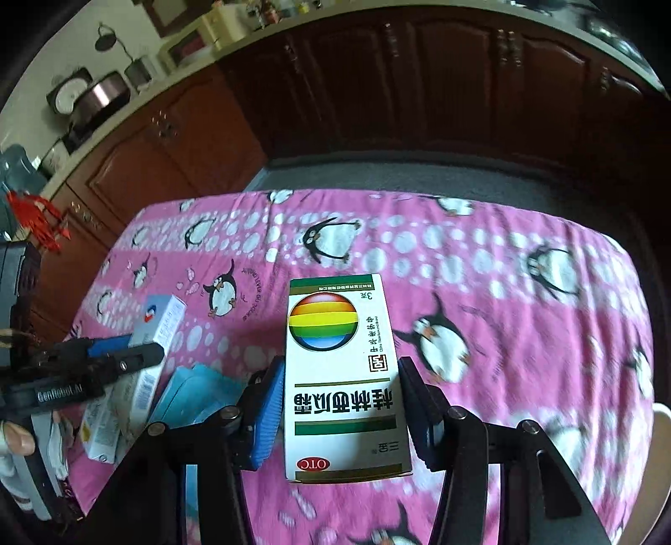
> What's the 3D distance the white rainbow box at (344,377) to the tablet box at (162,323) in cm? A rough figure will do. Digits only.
15
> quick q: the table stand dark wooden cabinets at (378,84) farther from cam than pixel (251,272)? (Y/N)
Y.
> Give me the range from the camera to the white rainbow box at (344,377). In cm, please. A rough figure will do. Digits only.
11
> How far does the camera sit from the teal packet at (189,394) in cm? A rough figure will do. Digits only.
15
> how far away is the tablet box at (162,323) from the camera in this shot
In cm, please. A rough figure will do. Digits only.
17
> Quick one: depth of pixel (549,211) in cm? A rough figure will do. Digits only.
75
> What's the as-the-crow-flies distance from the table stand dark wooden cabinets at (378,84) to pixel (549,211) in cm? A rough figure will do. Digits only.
85
